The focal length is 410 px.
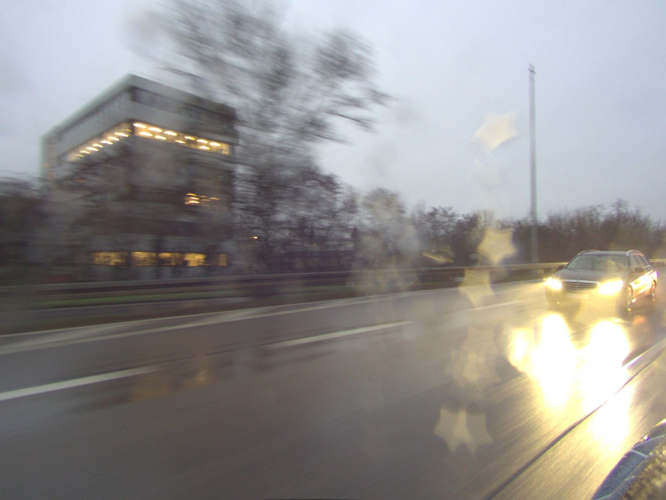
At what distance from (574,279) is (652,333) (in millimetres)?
3556

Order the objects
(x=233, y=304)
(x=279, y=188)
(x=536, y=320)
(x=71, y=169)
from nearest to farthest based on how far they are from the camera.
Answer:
(x=536, y=320)
(x=233, y=304)
(x=279, y=188)
(x=71, y=169)

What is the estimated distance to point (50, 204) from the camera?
2485 centimetres

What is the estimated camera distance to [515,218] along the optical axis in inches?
1382

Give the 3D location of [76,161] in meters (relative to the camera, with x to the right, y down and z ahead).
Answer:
(-18.20, -6.05, 28.29)

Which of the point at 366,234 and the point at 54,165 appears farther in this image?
the point at 54,165

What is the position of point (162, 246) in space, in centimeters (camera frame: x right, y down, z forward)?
(-1375, -27, 3265)

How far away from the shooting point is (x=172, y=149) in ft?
39.2

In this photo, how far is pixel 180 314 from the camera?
8.97 metres

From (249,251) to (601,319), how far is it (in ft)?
38.0

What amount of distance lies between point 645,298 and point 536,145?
20.0m

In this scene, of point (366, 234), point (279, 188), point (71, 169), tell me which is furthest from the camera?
point (366, 234)

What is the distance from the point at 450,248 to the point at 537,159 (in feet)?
94.0

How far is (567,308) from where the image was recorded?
10688 millimetres

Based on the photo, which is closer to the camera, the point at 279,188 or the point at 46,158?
the point at 279,188

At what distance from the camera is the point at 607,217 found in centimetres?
4297

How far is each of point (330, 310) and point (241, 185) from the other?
22.1 feet

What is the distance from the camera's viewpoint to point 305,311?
967cm

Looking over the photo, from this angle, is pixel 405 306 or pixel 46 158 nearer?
pixel 405 306

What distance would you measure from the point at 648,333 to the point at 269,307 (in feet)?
24.9

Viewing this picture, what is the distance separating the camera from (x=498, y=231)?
6461 centimetres

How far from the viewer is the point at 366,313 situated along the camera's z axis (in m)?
9.57

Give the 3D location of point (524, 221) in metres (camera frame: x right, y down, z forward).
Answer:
(15.44, -2.24, 34.29)
